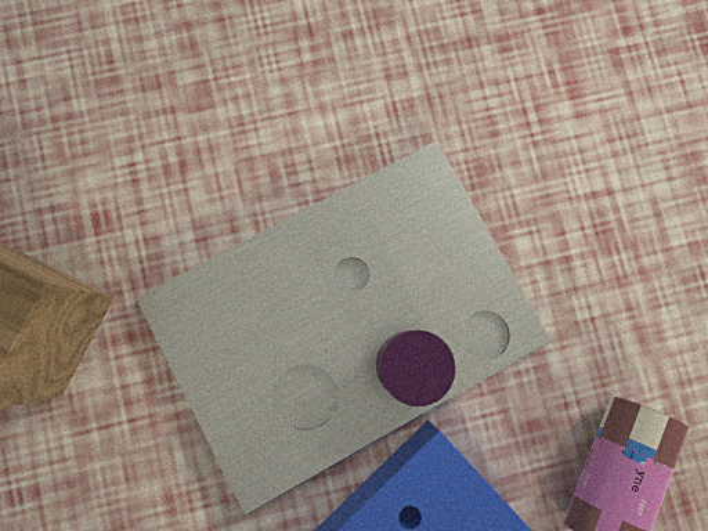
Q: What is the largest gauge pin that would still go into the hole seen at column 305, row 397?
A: 3.0 centimeters
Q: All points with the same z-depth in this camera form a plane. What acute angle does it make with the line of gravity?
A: 83 degrees
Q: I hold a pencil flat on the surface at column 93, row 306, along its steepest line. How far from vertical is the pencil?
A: 0 degrees
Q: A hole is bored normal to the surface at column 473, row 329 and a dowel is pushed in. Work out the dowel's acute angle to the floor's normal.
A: 0 degrees
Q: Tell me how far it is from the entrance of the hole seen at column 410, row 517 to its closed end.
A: 1.2 centimeters
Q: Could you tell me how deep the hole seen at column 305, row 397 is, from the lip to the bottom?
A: 0.3 centimeters
